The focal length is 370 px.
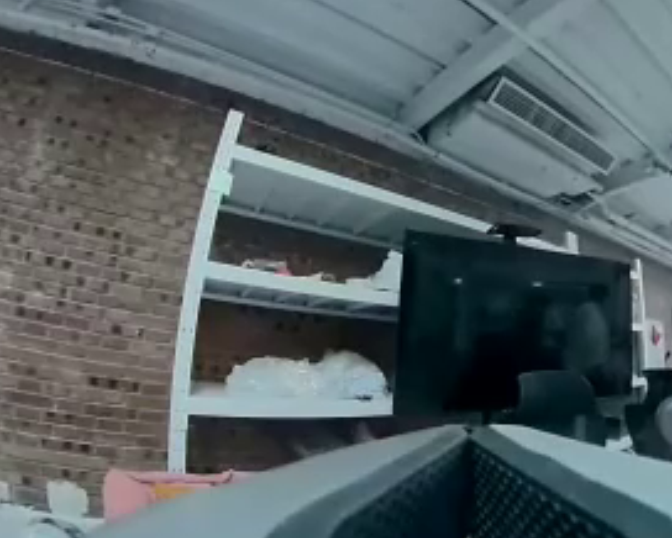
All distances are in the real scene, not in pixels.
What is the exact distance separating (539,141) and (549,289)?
1290 millimetres

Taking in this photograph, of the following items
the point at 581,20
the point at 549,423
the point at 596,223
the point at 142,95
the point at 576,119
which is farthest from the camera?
the point at 596,223

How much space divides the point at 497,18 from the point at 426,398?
170.2 centimetres

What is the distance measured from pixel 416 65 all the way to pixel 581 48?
1029mm

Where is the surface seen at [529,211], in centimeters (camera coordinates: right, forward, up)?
(168.2, 295.3, 52.0)

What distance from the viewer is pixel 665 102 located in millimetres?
1759

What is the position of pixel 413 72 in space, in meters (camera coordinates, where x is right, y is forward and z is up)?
(0.435, 2.191, 1.263)

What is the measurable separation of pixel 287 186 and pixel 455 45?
132.1 centimetres

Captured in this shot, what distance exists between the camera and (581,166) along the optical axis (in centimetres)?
236.8

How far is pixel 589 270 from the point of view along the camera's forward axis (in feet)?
4.978

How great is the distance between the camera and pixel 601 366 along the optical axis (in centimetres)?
144.0

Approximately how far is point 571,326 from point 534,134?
1.422m

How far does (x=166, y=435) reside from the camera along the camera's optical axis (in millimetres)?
1706

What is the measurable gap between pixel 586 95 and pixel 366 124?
4.887 ft

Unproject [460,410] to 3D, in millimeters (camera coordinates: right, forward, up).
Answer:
(464, 1375, -574)

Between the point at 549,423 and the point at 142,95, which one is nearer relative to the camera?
the point at 549,423

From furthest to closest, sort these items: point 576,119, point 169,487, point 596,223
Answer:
point 596,223 → point 576,119 → point 169,487

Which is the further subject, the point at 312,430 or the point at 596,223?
the point at 596,223

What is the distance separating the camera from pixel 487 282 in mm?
1468

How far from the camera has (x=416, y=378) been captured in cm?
138.7

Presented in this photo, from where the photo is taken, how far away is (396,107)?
257.5 cm

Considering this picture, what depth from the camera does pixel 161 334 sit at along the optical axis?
1784mm

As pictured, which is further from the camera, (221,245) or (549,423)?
(221,245)
